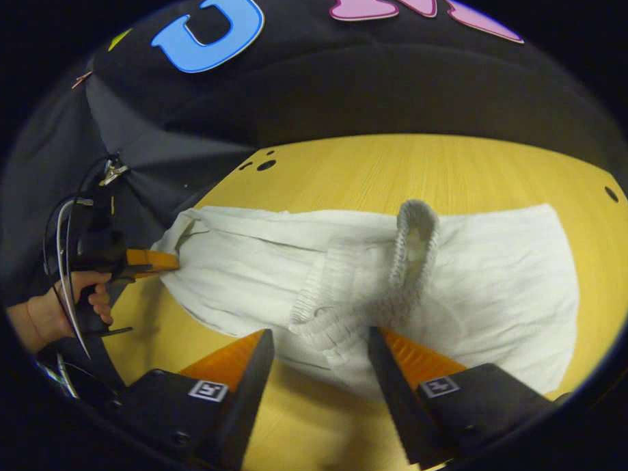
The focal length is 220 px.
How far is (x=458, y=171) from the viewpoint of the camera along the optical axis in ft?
0.915

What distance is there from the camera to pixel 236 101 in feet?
1.351

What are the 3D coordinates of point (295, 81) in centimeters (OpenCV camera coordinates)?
(-3.7, -35.5, 33.8)

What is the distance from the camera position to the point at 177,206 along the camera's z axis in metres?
0.750

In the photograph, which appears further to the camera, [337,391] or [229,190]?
[229,190]

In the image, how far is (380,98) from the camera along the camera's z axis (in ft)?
1.084

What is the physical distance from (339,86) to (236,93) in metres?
0.243

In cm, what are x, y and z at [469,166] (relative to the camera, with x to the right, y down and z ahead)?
(25.9, -13.2, 28.0)

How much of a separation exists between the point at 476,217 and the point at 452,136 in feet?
0.980

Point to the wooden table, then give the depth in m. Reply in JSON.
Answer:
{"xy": [455, 165], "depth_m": 0.292}

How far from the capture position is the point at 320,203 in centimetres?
33.8

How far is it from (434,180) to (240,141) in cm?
51.4

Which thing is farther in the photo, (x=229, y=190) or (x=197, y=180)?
(x=197, y=180)

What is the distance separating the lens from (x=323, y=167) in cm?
41.3

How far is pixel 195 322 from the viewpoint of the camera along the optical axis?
9.53 inches

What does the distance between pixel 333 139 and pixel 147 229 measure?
816 mm

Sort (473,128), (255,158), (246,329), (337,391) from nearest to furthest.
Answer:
(337,391) < (246,329) < (473,128) < (255,158)

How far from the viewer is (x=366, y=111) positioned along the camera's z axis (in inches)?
14.75
